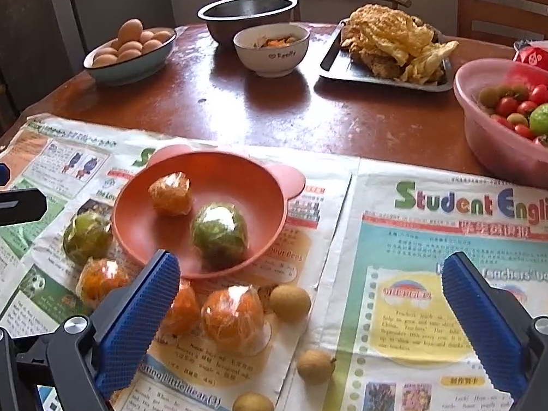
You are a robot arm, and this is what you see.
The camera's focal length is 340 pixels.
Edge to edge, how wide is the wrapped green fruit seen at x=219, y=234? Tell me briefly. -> Maybe 3.9 cm.
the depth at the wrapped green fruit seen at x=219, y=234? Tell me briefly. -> I'd estimate 22.3 cm.
